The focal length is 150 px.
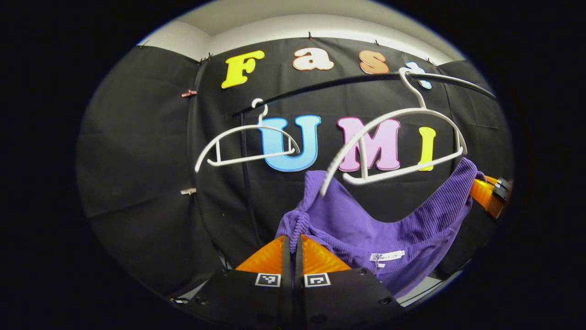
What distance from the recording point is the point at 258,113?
0.715 m

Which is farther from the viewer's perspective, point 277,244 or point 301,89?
point 301,89

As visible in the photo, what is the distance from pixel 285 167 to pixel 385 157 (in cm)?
51.1

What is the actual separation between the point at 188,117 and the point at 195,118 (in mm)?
62

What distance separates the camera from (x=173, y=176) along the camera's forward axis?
2.105 feet

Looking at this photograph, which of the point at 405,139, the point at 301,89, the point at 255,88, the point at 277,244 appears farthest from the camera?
the point at 255,88

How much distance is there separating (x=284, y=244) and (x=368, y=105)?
0.789 metres

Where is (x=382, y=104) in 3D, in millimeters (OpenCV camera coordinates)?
(485, -380, 611)

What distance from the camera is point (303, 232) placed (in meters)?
0.136

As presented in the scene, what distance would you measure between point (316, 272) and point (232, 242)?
101.8cm

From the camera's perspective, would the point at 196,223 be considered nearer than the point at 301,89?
No

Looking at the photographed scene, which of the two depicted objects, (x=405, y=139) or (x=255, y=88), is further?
(x=255, y=88)

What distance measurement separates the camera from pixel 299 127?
0.699 metres

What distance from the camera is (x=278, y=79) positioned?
2.207 feet

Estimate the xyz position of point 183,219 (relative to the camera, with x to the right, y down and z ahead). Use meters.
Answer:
(-0.664, 0.368, 0.650)

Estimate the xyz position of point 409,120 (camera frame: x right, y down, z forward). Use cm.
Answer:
(62.6, -27.9, 56.2)

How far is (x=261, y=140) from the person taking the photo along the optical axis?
28.69 inches

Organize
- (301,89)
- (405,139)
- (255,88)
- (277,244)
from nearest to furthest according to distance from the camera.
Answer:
(277,244) < (301,89) < (405,139) < (255,88)

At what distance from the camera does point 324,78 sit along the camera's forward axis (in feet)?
2.107

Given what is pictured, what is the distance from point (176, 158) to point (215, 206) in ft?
1.422

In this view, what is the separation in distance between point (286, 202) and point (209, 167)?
0.521 metres

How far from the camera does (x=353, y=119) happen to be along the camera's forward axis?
2.077 ft

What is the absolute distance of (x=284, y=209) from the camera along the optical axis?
0.747 meters
